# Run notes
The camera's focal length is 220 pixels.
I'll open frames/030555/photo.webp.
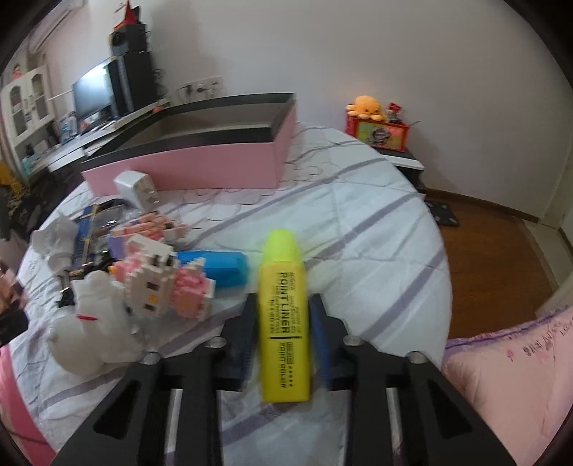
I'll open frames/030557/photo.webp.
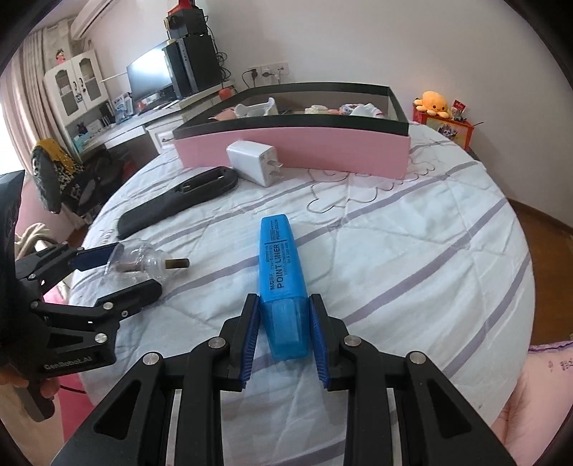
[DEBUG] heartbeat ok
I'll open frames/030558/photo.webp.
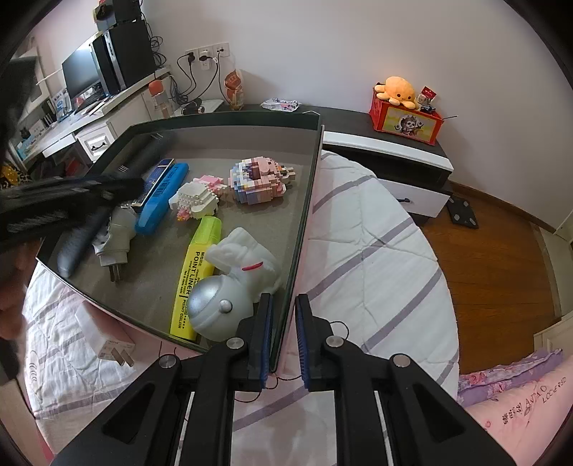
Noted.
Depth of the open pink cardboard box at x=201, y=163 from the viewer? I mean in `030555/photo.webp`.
around 18.8 centimetres

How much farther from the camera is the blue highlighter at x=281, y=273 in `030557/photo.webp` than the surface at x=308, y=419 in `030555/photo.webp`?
4.6 centimetres

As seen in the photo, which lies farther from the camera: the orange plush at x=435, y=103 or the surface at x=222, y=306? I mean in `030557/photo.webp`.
the orange plush at x=435, y=103

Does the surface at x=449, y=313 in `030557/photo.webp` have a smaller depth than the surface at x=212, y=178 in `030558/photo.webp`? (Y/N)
Y

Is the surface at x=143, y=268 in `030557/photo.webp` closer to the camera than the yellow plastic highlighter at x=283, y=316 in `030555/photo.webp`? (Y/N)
N

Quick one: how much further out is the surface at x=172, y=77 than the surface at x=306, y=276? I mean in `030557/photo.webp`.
around 69.9 centimetres

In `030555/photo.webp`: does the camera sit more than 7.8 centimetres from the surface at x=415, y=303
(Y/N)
Y

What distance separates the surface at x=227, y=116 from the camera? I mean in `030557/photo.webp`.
around 27.7 centimetres

